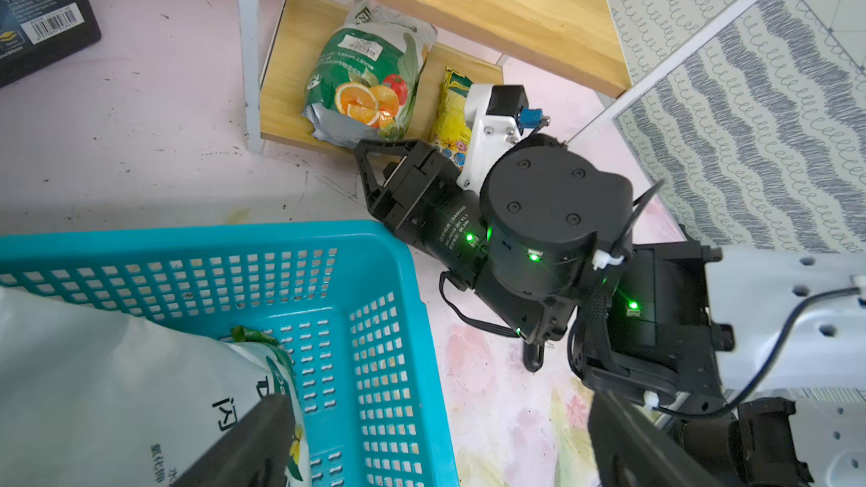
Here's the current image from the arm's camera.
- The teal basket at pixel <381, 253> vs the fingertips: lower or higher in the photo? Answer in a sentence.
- In the photo, the teal basket at pixel <381, 253> appears higher than the fingertips.
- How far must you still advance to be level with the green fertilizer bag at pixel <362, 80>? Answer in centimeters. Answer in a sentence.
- Depth-wise, along the approach, the green fertilizer bag at pixel <362, 80> lies in front of the fingers by 28 cm.
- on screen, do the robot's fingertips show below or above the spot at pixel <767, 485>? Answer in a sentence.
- The robot's fingertips appear above the spot at pixel <767, 485> in the image.
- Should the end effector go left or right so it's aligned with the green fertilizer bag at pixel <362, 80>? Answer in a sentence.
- To center on the green fertilizer bag at pixel <362, 80>, the arm must translate left.
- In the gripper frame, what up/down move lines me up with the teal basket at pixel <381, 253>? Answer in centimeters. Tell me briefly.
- Move the gripper 6 cm down.
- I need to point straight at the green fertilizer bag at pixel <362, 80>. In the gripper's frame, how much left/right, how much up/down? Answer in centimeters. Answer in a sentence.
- It's 7 cm to the left and 4 cm up in the gripper's frame.
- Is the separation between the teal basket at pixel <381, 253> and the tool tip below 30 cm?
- yes
